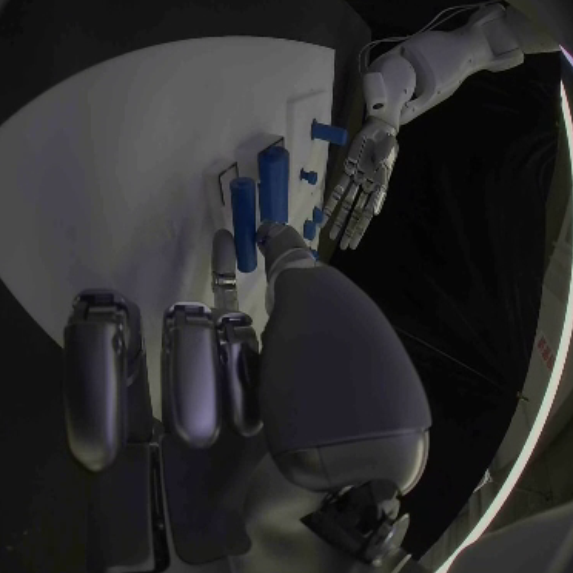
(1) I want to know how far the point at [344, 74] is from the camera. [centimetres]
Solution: 30.3
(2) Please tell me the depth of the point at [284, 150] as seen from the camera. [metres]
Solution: 0.153
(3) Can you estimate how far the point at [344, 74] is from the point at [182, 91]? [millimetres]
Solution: 356
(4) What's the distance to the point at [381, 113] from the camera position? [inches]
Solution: 11.3
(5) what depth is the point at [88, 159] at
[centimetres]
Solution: 5.6
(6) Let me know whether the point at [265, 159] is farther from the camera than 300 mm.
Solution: nope
